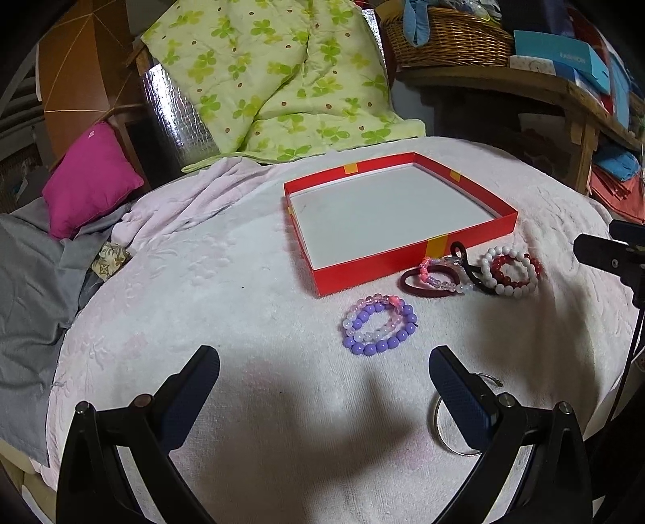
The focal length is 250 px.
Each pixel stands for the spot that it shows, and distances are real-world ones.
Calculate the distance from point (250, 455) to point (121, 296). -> Roughly 39.5 centimetres.
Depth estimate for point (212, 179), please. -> The camera is 53.3 centimetres from point (212, 179).
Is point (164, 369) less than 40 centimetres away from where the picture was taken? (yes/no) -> yes
